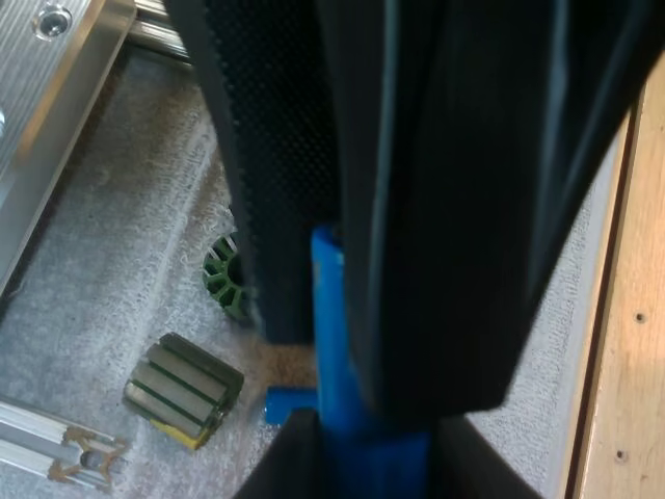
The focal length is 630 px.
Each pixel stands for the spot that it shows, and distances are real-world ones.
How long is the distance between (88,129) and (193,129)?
0.06 meters

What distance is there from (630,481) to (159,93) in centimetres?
32.0

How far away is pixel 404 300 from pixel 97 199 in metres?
0.32

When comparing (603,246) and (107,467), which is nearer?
(107,467)

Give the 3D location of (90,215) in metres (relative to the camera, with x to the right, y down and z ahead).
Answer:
(-0.137, -0.025, 0.344)

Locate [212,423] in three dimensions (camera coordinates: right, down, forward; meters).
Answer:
(-0.061, 0.075, 0.294)

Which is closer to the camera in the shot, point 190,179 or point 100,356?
point 100,356

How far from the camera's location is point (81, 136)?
35.6 centimetres

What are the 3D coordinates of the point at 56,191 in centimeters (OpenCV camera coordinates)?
(-15.7, -3.8, 34.7)

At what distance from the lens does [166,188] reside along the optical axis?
13.68 inches

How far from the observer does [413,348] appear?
68 millimetres

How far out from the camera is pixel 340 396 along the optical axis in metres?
0.08

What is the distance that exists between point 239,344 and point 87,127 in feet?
0.50

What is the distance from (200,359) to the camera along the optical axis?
292mm

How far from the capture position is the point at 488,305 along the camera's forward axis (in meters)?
0.06

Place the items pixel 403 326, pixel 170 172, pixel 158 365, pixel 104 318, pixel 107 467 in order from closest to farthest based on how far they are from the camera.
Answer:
pixel 403 326 → pixel 158 365 → pixel 107 467 → pixel 104 318 → pixel 170 172

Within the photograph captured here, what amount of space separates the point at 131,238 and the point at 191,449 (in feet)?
0.38

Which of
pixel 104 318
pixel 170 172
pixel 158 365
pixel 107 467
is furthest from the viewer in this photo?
pixel 170 172

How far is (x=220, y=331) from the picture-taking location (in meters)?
0.33

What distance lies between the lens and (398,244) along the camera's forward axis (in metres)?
0.06

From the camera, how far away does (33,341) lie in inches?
12.83

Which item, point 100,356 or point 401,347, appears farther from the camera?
point 100,356

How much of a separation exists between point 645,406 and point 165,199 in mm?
270
